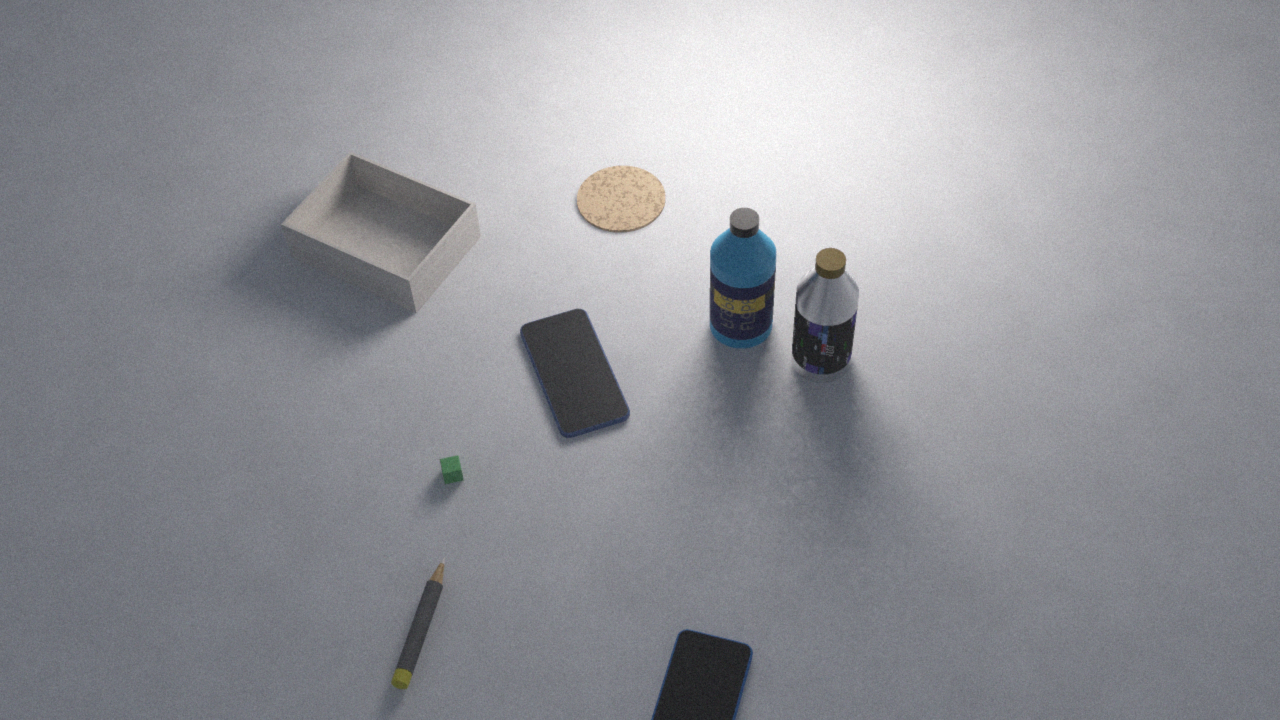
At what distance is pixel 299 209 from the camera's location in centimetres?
174.7

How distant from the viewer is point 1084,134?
73.17 inches

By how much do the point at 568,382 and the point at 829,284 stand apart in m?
0.30

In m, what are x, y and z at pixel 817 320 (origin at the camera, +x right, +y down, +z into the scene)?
(0.178, -0.040, 1.566)

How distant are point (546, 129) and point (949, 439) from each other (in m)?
0.63

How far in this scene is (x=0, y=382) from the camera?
1679 mm

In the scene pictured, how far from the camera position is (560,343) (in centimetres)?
167.8

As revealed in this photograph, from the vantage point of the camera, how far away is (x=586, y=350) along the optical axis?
167.1 centimetres

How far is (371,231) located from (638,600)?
57.1 centimetres

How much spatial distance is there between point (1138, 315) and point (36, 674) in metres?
1.18

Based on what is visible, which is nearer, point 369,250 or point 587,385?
point 587,385

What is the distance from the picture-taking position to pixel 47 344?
170.9 centimetres

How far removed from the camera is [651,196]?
5.946ft

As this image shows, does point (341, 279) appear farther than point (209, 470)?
Yes

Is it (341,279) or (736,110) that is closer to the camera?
(341,279)

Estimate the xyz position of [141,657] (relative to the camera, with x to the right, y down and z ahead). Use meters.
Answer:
(-0.470, 0.280, 1.473)

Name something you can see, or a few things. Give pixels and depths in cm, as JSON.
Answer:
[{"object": "block", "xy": [451, 469], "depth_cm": 156.9}]

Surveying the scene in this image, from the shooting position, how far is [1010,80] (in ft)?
6.30
